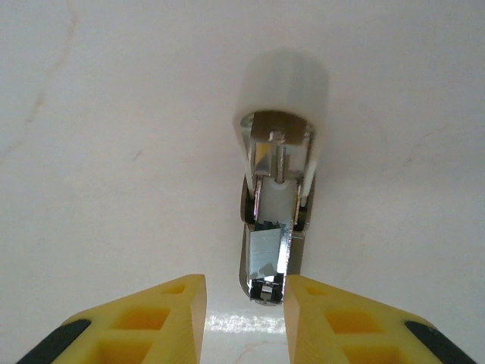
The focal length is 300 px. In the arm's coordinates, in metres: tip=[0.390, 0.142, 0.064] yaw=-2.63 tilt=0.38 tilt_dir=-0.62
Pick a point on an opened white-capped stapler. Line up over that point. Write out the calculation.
Opened white-capped stapler: pixel (276, 189)
Spot straight below the gripper: (257, 255)
Gap right in the picture ≈ 0.008 m
Gap up in the picture ≈ 0.027 m
Picture right, in the arm's axes = (cos(yaw), sin(yaw)) = (cos(-2.63), sin(-2.63)) = (-0.872, -0.490)
Picture up, in the arm's axes = (-sin(yaw), cos(yaw)) = (0.490, -0.872)
Move = gap right × picture right + gap up × picture up = 0.008 × (-0.872, -0.490) + 0.027 × (0.490, -0.872) = (0.006, -0.027) m
New position = tip + move = (0.390, 0.142) + (0.006, -0.027) = (0.396, 0.115) m
Length of the move = √(0.006² + (-0.027)²) = 0.028 m
Lined up to begin with (within 0.02 m)? 0.028 ≥ 0.02, so no
